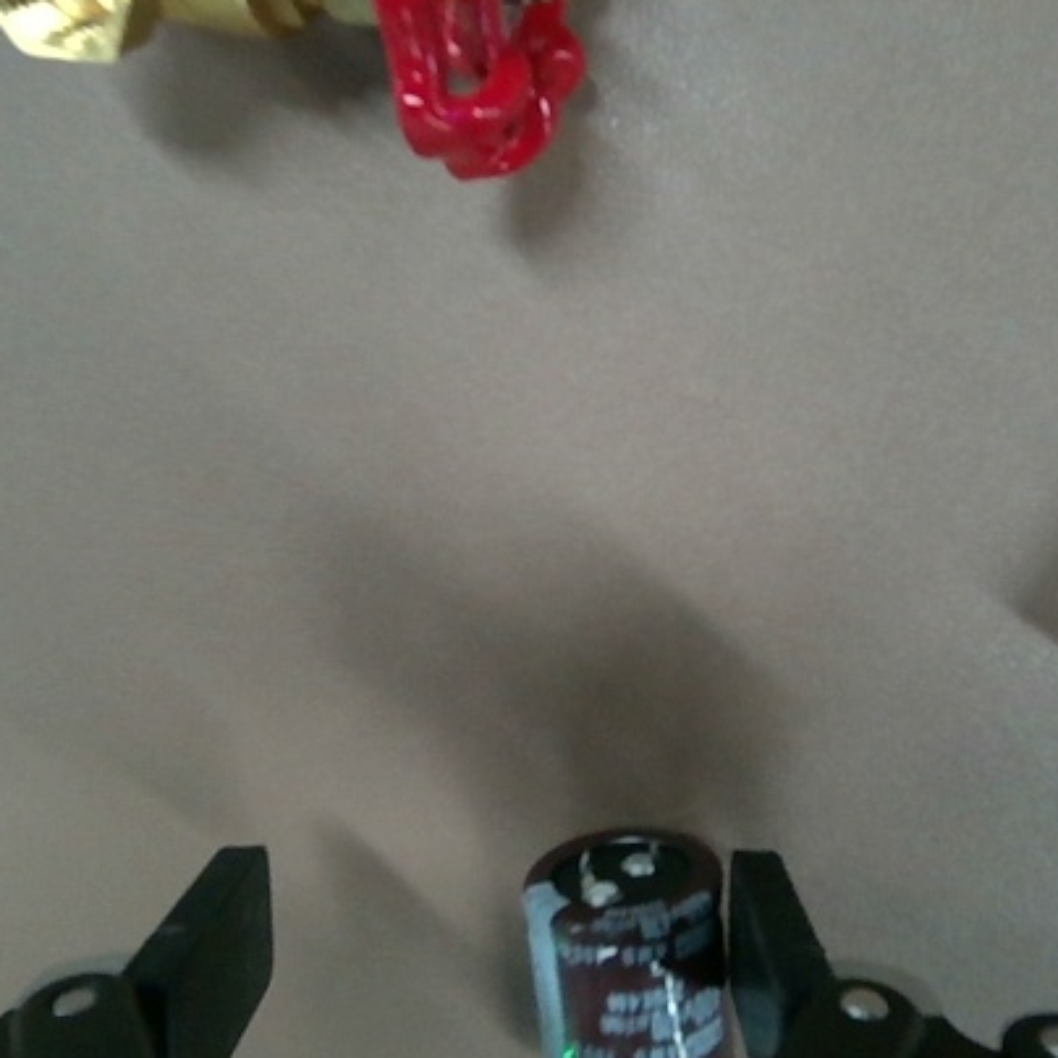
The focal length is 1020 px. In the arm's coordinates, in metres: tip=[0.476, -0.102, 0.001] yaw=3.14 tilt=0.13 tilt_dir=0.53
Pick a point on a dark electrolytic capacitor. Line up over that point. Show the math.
Dark electrolytic capacitor: pixel (635, 991)
Where the gripper would land: (508, 890)
Offset right in the image ≈ 0.023 m
Offset up in the image ≈ 0.003 m
Image right, in the arm's axes = (cos(yaw), sin(yaw)) = (cos(3.14), sin(3.14)) = (-1.000, 0.002)
Image up, in the arm's axes = (-sin(yaw), cos(yaw)) = (-0.002, -1.000)
Move = offset right × image right + offset up × image up = 0.023 × (-1.000, 0.002) + 0.003 × (-0.002, -1.000) = (-0.023, -0.003) m
New position = tip + move = (0.476, -0.102) + (-0.023, -0.003) = (0.453, -0.105) m
Length of the move = √((-0.023)² + (-0.003)²) = 0.023 m
Lined up before moving (within 0.02 m)? 0.023 ≥ 0.02, so no
